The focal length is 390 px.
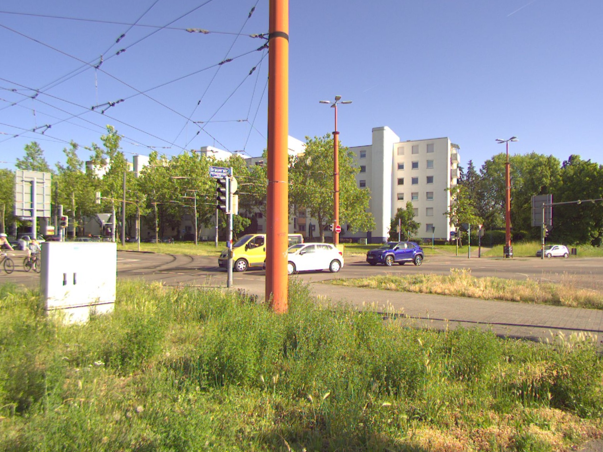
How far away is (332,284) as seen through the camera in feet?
41.9

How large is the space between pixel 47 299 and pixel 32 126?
10994mm

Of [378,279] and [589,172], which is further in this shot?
[589,172]

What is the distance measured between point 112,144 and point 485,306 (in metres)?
47.0

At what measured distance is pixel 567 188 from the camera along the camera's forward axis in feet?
189

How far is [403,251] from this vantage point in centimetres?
2564

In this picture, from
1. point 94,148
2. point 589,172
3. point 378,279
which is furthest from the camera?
point 589,172

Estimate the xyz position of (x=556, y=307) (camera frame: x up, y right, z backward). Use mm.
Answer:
(-1748, 5698, -8755)

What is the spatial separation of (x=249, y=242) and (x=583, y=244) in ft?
192

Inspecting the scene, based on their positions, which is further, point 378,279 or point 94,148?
point 94,148

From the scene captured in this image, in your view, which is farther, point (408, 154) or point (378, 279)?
point (408, 154)

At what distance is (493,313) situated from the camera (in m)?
7.95

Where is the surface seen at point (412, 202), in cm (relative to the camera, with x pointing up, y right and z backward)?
(422, 2033, -7221)

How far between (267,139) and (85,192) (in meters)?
75.8

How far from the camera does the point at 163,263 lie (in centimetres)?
2418

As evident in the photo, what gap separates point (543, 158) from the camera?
76619 mm

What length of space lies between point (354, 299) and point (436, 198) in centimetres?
6525

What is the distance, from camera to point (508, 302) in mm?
9247

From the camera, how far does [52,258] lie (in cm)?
646

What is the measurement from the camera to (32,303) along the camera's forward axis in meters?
6.69

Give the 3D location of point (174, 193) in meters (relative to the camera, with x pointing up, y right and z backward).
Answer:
(5.62, -22.60, -69.75)

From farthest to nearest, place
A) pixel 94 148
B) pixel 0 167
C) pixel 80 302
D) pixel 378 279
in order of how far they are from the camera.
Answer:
pixel 0 167 → pixel 94 148 → pixel 378 279 → pixel 80 302

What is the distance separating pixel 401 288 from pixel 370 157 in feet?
204
